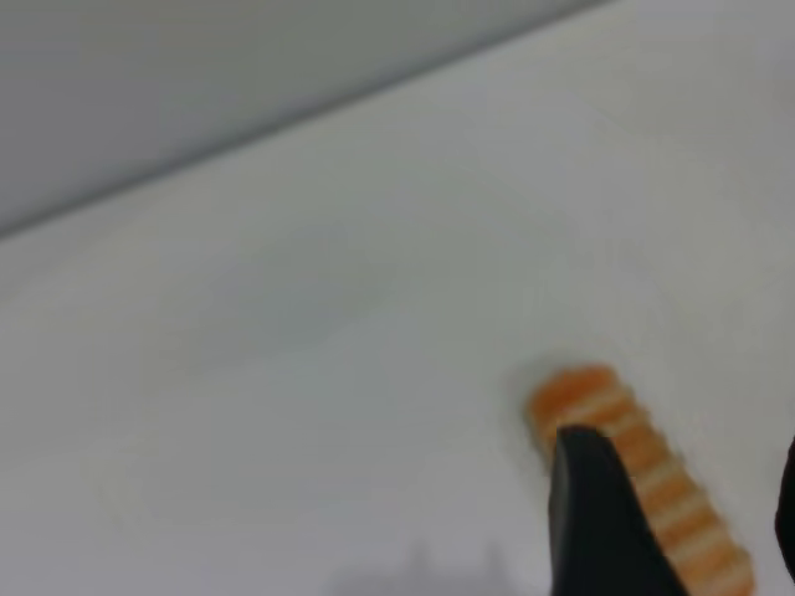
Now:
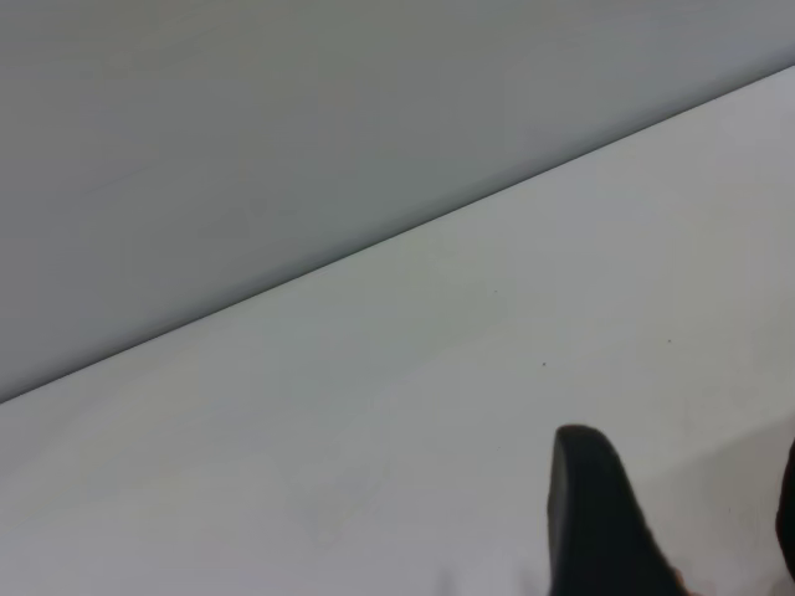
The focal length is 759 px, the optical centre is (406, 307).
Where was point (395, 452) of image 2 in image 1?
[377, 279]
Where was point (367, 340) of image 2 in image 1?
[353, 186]
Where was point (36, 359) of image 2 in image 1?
[51, 192]
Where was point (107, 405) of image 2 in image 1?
[117, 236]
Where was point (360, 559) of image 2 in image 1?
[345, 364]
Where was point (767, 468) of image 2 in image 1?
[696, 293]
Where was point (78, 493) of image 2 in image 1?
[93, 309]
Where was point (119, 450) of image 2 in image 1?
[129, 274]
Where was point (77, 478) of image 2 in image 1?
[91, 297]
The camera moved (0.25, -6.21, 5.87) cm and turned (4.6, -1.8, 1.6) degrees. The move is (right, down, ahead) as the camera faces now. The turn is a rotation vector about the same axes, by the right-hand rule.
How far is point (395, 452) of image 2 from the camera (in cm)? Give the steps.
In image 1: (377, 279)
Lens distortion: small
Without the rotation = (377, 279) rotated by (-4.6, 1.8, -1.6) degrees = (401, 340)
Disparity in y = 340 - 452 = -112 px
Pixels from centre = 340 - 307 = 33 px
Depth = (focal length · move down - pixels from centre · move ahead) / disparity = (759 · (-6.21) - 33 · 5.87) / (-112) = (-4713.39 - 193.71) / (-112) = -4907.1 / (-112) = 43.8 cm
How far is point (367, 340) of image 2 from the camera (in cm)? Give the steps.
In image 1: (353, 186)
Lens distortion: small
Without the rotation = (353, 186) rotated by (-4.6, 1.8, -1.6) degrees = (375, 249)
Disparity in y = 249 - 340 = -91 px
Pixels from centre = 249 - 307 = -58 px
Depth = (focal length · move down - pixels from centre · move ahead) / disparity = (759 · (-6.21) - (-58) · 5.87) / (-91) = (-4713.39 - (-340.46)) / (-91) = -4372.93 / (-91) = 48.1 cm
